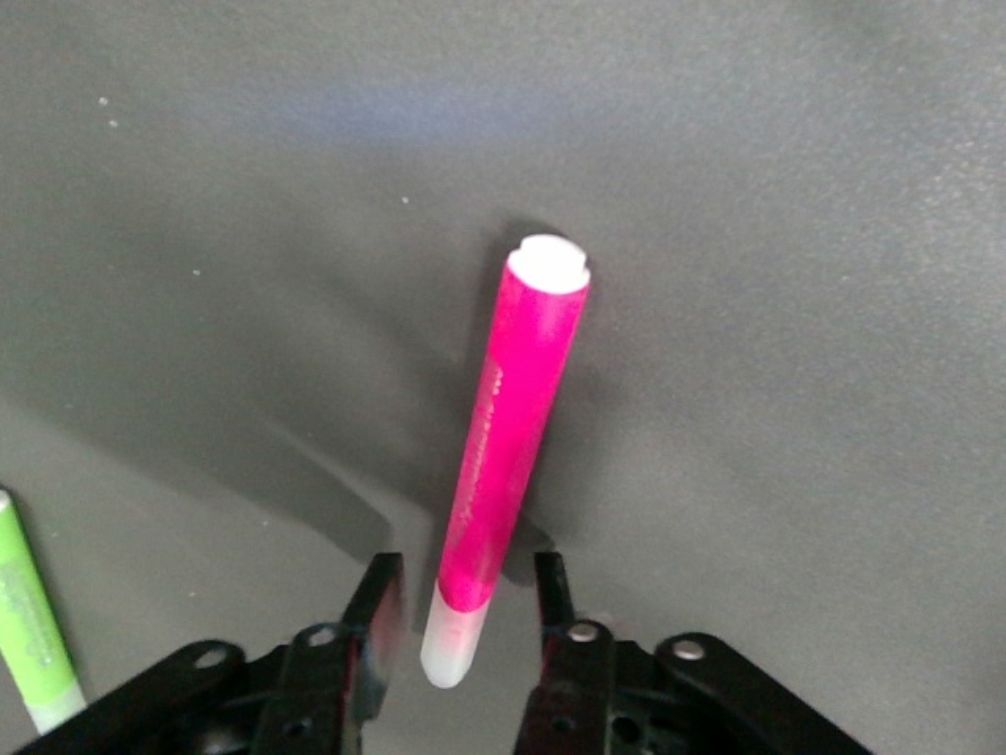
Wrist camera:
What does the pink marker measure across?
1.5 cm
